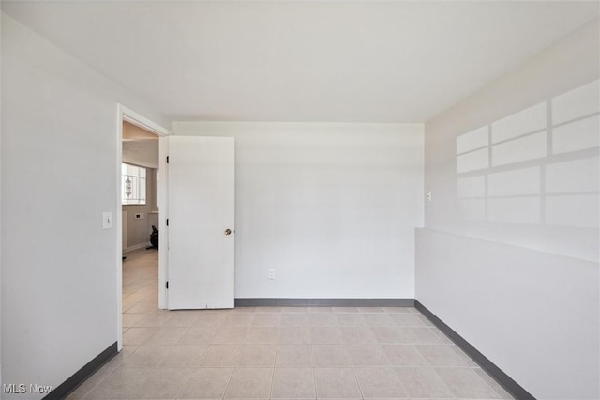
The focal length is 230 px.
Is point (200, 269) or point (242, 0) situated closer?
point (242, 0)

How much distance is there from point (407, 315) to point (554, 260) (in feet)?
5.23

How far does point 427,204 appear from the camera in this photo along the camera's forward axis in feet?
8.96

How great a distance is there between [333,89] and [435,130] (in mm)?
1383

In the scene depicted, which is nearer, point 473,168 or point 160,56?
point 160,56

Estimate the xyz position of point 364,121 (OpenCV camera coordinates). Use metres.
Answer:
(0.76, -0.93, 2.74)

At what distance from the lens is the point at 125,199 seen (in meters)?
5.54

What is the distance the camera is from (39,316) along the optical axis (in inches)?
52.7

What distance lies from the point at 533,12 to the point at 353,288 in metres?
2.63

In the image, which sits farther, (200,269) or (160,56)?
(200,269)

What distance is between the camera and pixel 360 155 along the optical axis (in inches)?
110

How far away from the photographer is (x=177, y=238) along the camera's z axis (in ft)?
8.57

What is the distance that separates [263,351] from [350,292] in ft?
4.09

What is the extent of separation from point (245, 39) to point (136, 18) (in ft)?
1.80

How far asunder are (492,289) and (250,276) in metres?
2.29

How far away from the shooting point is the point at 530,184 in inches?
59.6

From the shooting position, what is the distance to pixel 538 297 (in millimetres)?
1401

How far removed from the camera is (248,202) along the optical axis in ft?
9.07

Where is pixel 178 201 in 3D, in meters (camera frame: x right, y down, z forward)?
(-1.37, 0.02, 2.62)

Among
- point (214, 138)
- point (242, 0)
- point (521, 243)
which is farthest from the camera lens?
point (214, 138)

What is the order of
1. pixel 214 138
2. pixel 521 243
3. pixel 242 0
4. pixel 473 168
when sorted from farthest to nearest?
pixel 214 138 → pixel 473 168 → pixel 521 243 → pixel 242 0

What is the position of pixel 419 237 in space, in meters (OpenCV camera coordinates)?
(1.39, 0.43, 2.69)

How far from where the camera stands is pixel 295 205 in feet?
9.09
